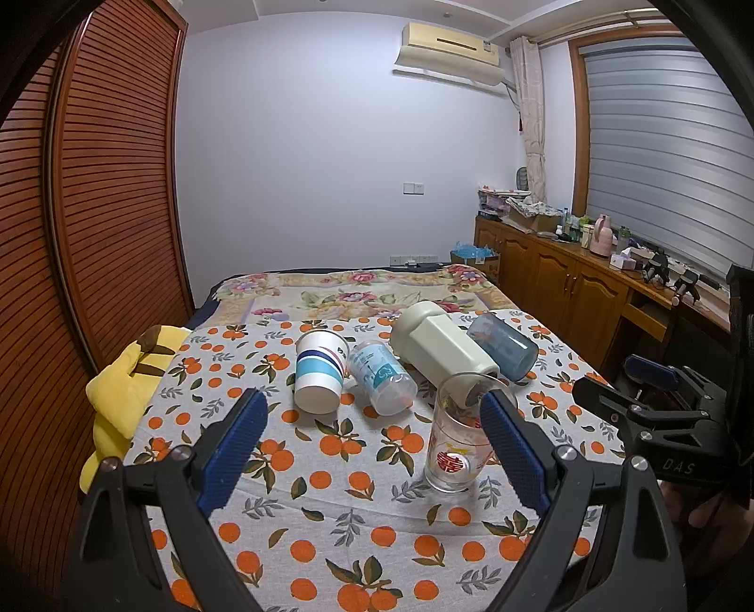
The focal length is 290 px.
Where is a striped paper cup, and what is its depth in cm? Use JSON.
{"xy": [318, 372], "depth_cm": 30.5}
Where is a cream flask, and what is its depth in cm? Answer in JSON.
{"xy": [443, 349], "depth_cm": 33.0}
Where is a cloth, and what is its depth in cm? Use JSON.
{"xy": [330, 495], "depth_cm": 22.4}
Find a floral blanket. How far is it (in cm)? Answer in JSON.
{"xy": [354, 292], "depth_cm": 130.6}
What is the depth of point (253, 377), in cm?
36.6
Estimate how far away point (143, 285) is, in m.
0.784
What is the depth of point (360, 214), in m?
2.163
